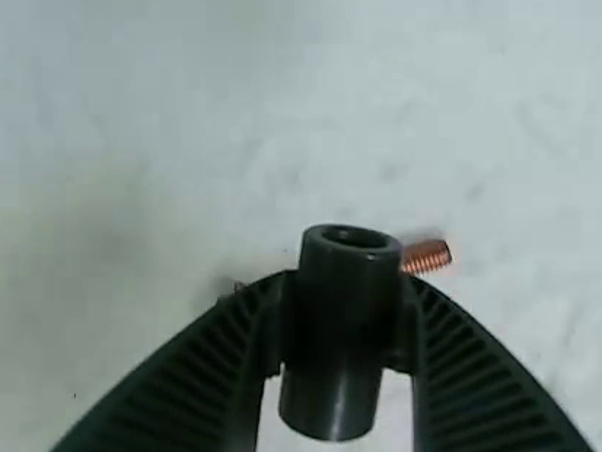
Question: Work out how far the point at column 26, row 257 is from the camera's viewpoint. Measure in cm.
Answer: 22.1 cm

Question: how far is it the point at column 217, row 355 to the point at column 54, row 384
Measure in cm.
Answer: 14.4 cm

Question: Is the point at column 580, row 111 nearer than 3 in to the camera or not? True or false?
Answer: false

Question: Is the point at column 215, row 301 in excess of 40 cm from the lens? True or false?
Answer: false

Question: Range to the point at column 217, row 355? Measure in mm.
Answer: 107 mm

